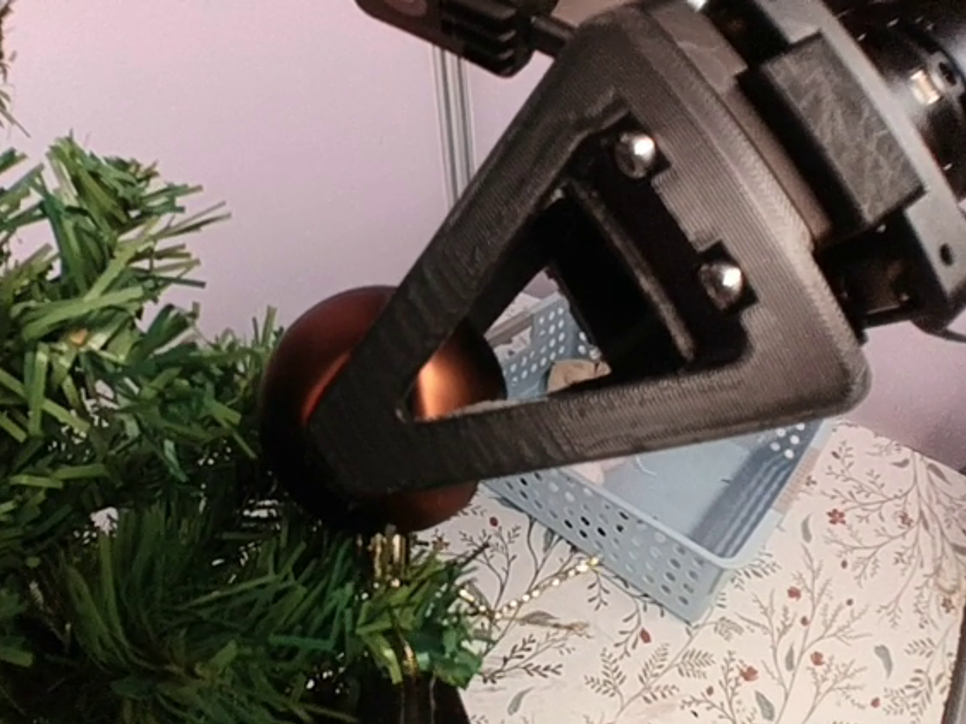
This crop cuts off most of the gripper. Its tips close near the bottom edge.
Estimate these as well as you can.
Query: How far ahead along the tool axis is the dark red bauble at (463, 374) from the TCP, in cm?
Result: 2.6 cm
